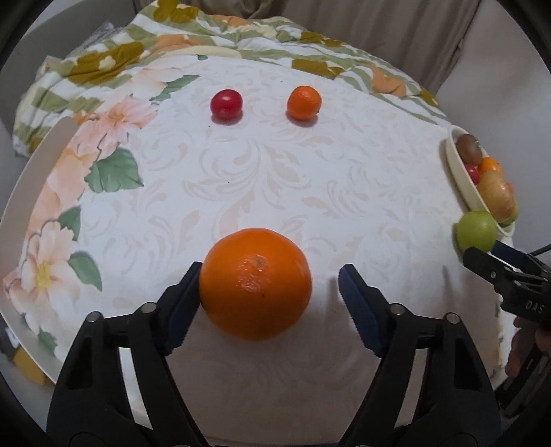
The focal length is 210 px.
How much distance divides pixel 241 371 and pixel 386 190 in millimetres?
186

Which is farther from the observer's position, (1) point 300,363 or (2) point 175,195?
(2) point 175,195

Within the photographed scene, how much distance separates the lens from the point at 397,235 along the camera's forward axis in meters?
0.157

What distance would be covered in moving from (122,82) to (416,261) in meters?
0.398

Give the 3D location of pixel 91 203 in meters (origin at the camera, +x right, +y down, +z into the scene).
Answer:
(-0.149, -0.006, 0.125)

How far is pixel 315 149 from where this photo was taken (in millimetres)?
184

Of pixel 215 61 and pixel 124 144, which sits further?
pixel 215 61

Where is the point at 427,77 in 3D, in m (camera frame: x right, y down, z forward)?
(1.017, -0.885, 0.923)

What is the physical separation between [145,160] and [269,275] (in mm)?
143

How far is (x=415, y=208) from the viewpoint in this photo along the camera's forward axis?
6.89 inches

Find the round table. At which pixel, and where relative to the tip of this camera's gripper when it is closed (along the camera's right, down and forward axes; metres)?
(344, 179), offset (0.060, -0.061, 0.043)

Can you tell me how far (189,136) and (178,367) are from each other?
0.178m

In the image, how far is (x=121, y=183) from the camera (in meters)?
0.138

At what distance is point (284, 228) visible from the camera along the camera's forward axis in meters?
0.145

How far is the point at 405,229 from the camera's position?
0.161 meters

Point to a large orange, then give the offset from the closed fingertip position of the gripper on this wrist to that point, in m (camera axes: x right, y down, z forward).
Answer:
(255, 287), offset (-0.008, -0.003, -0.049)

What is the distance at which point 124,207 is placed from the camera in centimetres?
13.0

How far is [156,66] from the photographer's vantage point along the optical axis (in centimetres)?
22.0

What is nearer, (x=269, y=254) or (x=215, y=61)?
(x=269, y=254)

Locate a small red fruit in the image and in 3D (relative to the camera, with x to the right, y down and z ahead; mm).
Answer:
[226,104], at (-42, -93, 167)
